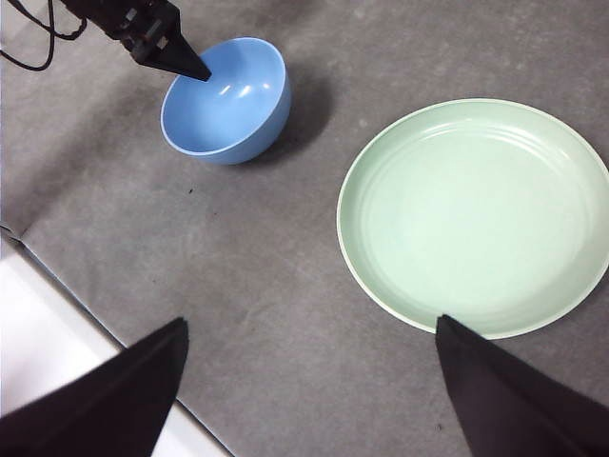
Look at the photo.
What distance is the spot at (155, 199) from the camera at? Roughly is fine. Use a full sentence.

The spot at (155, 199) has a depth from the camera of 0.46 metres.

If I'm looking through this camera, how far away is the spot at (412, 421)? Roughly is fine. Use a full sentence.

The camera's distance to the spot at (412, 421) comes out to 0.30 metres.

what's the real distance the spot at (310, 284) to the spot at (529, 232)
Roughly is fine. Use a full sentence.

Taking depth into account, the spot at (310, 284) and the spot at (529, 232) are 0.18 metres apart.

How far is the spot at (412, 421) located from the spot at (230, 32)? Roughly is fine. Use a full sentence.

Between the spot at (412, 421) and the spot at (230, 32), the distance is 0.47 metres.

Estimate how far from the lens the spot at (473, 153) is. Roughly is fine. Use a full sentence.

The spot at (473, 153) is at a depth of 0.37 metres.

